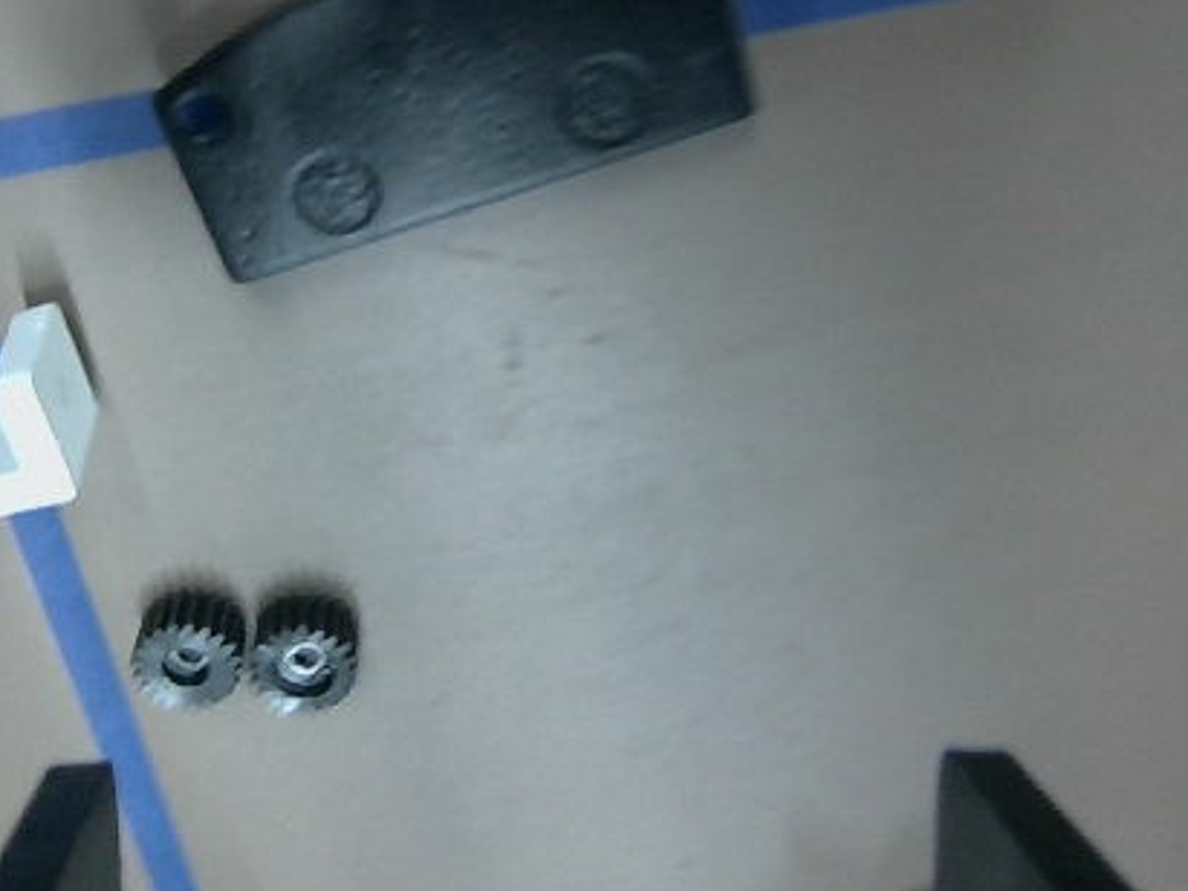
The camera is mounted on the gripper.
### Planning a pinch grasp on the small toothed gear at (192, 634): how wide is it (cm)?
Approximately 2.1 cm.

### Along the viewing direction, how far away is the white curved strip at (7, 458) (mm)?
Approximately 228 mm.

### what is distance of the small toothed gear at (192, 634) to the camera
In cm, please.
Approximately 25.4 cm.

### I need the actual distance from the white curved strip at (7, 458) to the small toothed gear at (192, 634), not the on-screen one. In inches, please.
Approximately 2.1 in.

